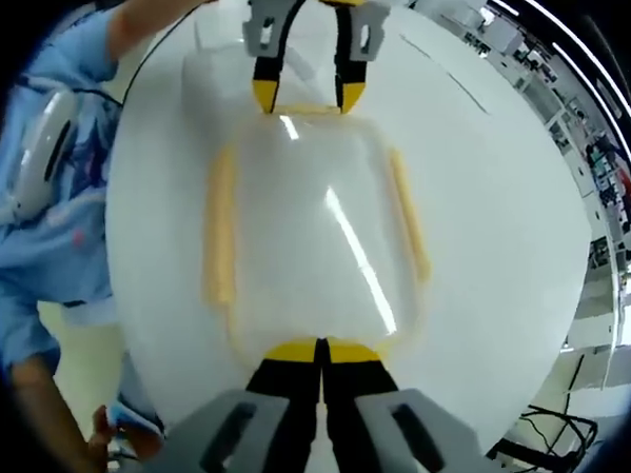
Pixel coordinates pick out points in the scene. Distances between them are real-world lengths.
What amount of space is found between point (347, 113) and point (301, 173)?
0.089m

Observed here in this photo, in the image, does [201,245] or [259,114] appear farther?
[259,114]

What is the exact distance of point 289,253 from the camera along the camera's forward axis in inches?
5.71

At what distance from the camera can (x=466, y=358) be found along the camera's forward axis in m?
0.136

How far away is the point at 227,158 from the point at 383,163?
0.432ft

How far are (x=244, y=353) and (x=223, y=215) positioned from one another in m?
0.094

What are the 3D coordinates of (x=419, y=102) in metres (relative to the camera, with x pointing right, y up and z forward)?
(0.132, 0.173, 0.223)

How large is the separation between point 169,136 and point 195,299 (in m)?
0.154

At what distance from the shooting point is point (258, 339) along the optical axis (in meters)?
0.126

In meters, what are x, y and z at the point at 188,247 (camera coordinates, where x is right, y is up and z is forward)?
(-0.089, -0.007, 0.137)

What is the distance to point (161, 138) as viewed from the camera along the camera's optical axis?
0.161m

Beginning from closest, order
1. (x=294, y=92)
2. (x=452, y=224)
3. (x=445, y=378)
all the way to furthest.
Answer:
(x=445, y=378)
(x=452, y=224)
(x=294, y=92)

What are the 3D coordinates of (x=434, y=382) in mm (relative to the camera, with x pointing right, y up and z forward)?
(94, -115, 128)

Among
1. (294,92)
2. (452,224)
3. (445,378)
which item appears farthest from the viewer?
(294,92)

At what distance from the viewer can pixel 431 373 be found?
0.428ft

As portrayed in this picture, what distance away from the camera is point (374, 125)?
19.3 cm

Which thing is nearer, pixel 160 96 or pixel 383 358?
pixel 383 358

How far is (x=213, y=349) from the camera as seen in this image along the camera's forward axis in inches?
4.69

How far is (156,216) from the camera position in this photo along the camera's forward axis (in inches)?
5.49

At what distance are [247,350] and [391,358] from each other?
0.098 m

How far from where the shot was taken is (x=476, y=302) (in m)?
0.152

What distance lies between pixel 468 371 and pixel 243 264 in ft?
0.676

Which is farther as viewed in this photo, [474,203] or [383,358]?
[474,203]
